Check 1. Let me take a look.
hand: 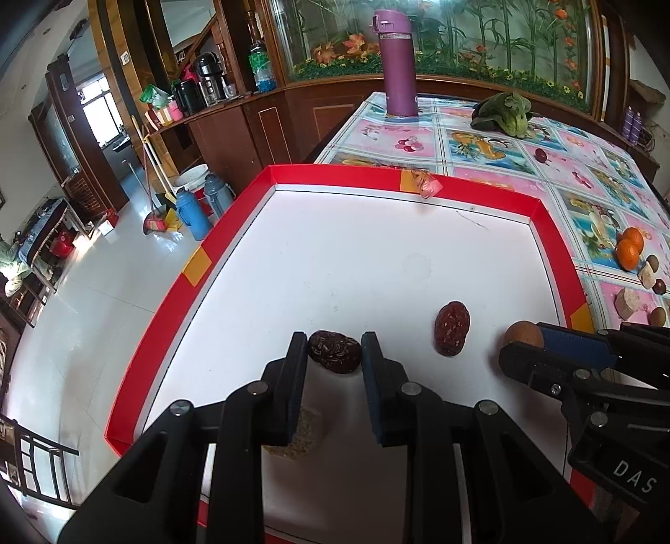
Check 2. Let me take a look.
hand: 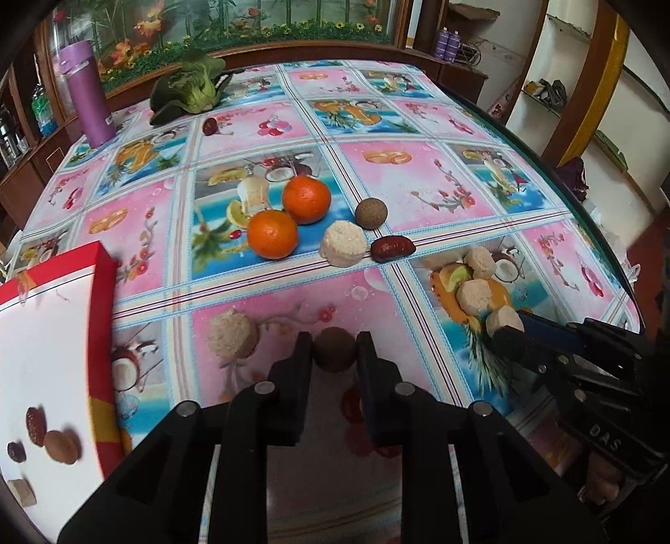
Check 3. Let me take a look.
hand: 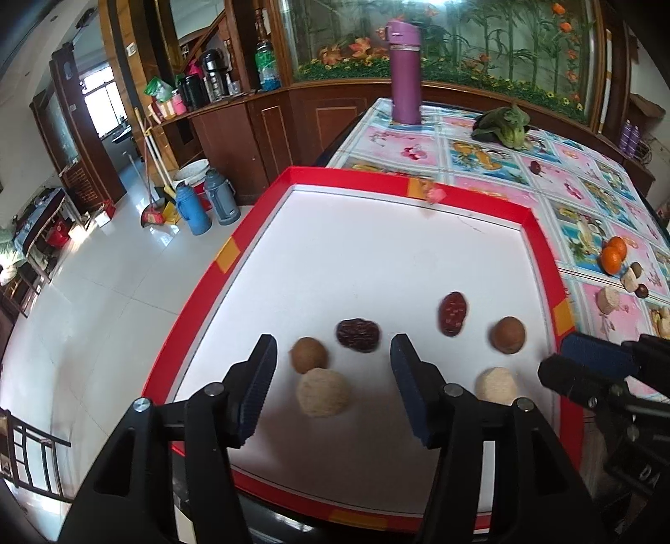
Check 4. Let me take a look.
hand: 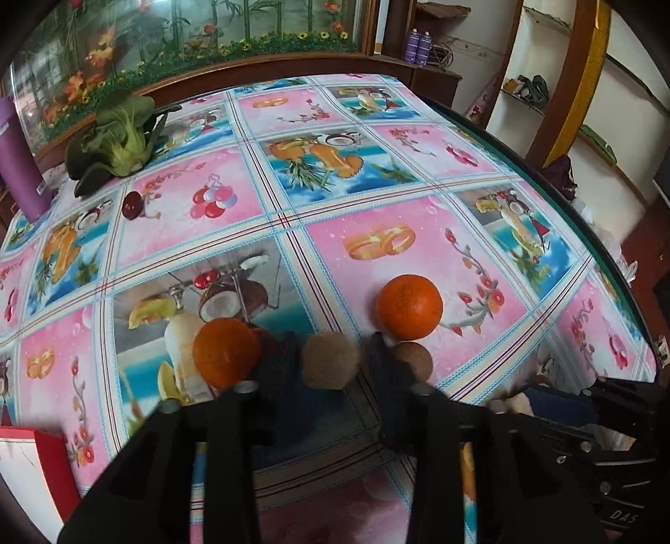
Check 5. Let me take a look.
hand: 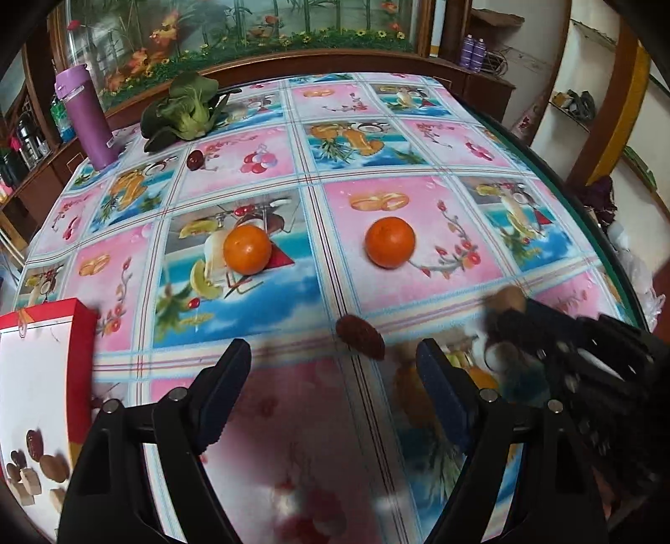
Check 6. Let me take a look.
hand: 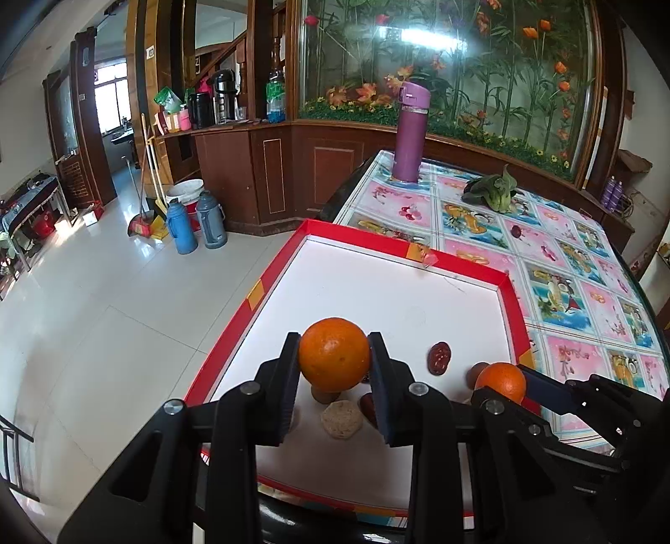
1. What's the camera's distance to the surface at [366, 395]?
16.6 centimeters
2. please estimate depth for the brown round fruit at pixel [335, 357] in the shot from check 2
10.9 centimeters
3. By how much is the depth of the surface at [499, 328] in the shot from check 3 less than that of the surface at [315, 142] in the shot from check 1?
118.3 centimeters
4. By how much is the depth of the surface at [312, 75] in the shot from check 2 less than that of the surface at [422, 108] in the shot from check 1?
6.3 centimeters
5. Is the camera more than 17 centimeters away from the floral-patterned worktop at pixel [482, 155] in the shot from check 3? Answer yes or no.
Yes
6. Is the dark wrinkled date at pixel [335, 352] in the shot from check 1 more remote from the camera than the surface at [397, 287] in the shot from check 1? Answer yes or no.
No
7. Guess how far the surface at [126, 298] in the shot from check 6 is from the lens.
119.3 centimeters
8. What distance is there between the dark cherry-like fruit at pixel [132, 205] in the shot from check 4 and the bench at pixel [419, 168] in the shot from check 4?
27.3 centimeters
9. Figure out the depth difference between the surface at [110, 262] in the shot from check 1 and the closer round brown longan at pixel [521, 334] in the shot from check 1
155.9 centimeters
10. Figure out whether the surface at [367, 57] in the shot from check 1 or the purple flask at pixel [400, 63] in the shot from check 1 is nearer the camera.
The purple flask at pixel [400, 63] in the shot from check 1
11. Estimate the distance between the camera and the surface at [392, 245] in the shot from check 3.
20.8 centimeters
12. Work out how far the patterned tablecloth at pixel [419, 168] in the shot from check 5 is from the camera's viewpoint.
24.4 centimeters
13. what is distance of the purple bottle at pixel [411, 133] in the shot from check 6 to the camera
45.9 centimeters
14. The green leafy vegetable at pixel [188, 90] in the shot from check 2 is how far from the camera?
24.6 centimeters
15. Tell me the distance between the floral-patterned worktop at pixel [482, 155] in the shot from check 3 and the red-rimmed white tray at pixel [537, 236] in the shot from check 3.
22.4 centimeters
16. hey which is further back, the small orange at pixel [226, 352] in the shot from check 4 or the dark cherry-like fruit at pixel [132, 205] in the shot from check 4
The dark cherry-like fruit
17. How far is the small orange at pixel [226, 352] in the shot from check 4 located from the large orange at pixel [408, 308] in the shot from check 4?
8.2 centimeters
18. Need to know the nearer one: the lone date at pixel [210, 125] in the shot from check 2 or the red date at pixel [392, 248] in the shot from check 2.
The red date
